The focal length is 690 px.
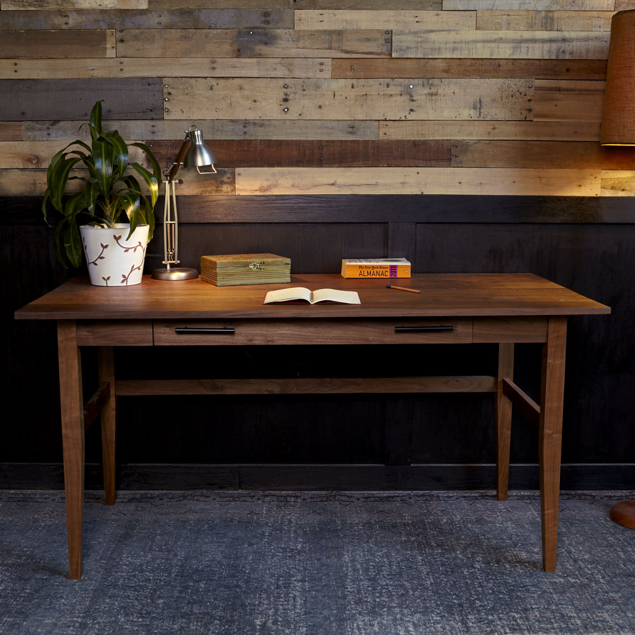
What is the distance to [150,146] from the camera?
2594mm

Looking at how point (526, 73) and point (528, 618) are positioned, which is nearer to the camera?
point (528, 618)

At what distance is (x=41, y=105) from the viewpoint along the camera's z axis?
8.39ft

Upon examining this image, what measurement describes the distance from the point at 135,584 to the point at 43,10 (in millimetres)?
2013

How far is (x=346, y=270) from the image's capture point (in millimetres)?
2512

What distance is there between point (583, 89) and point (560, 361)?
114 centimetres

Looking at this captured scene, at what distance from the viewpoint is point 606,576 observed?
2.18 meters

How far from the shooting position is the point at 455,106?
8.55 feet

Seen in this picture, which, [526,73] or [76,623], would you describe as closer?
[76,623]

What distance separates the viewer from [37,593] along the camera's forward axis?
2080 mm

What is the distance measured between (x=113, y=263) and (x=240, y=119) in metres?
0.74

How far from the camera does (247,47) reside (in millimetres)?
2545

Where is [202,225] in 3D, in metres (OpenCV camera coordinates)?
(-0.44, -0.35, 2.65)

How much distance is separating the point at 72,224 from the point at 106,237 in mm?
165

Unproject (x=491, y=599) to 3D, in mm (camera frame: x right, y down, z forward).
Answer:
(514, 833, 2047)

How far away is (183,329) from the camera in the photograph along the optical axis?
202 centimetres

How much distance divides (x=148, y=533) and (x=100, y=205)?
45.4 inches

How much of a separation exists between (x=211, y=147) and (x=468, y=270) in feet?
3.58

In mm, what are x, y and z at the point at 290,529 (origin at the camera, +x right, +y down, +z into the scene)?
(-96, 752, 2461)

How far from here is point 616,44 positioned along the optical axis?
92.0 inches
